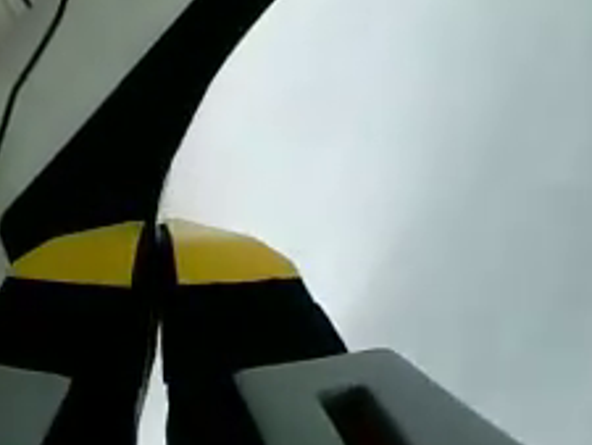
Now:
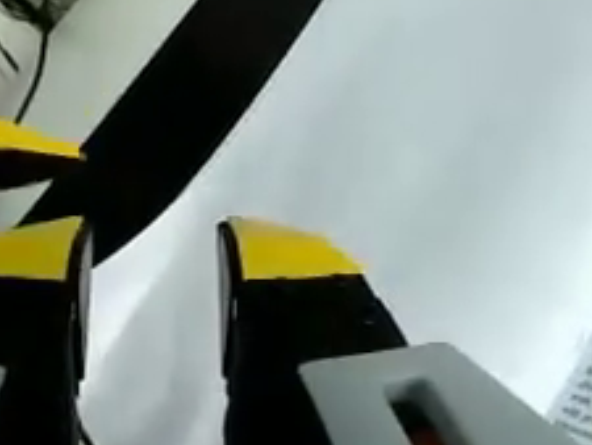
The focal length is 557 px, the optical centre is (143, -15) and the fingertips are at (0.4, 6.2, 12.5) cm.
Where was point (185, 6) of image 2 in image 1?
out of view
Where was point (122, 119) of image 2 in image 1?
[159, 63]
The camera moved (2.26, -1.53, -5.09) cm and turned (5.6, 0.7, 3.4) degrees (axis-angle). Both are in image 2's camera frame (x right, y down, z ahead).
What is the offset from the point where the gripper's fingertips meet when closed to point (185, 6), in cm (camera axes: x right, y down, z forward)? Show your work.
Match in image 1: out of view, so can't triangulate
Estimated depth ≈ 37.8 cm
Right of the camera = (x − centre x) × depth / focal length = (185 − 143) × 37.8 / 557 = 2.9 cm
Down from the camera = (y − centre y) × depth / focal length = (6 − (-15)) × 37.8 / 557 = 1.4 cm
From the fingertips = (right, down, depth) − fingertips = (2.9, 1.4, 37.8) − (0.4, 6.2, 12.5) = (2.5, -4.8, 25.3) cm
Would closing now pinch that exact spot? no
